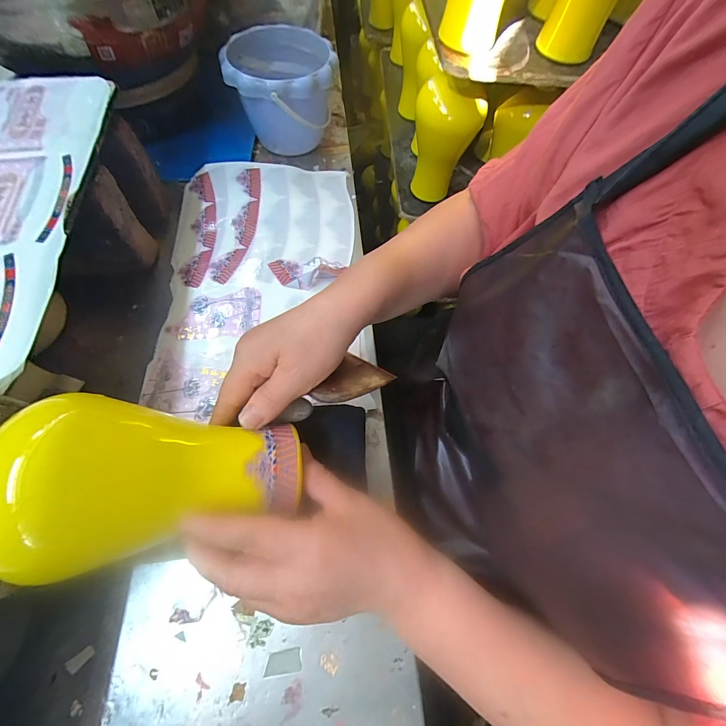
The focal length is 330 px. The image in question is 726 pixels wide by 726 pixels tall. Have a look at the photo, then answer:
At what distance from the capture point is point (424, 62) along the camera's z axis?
1.845 ft

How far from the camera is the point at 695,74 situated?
5.94 inches

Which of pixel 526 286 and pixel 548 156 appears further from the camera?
pixel 548 156

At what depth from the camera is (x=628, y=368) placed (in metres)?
0.159

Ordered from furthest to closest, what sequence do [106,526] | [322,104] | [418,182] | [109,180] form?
[418,182], [322,104], [109,180], [106,526]

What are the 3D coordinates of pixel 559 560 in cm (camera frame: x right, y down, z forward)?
(11.8, 11.9, 20.1)

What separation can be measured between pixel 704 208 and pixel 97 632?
493mm

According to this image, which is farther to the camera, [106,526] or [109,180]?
[109,180]

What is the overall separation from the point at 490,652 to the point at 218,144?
71.9cm

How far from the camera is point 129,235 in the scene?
0.379 meters

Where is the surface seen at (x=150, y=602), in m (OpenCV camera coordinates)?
(-0.184, 0.208, 0.288)

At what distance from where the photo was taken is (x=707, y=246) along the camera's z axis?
0.146 m

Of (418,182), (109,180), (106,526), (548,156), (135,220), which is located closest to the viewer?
(106,526)

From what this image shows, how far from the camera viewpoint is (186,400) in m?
0.358

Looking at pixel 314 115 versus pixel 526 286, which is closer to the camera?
pixel 526 286

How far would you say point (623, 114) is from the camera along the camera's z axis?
0.175 m

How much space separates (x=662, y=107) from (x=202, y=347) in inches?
16.24

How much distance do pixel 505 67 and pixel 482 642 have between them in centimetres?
56.4

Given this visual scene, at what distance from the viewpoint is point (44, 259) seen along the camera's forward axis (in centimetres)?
26.9

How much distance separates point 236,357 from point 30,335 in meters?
0.154

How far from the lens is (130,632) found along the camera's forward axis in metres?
0.281

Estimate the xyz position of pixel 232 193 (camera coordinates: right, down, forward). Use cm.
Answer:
(-18.9, -24.5, 48.3)

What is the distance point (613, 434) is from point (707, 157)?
130 mm
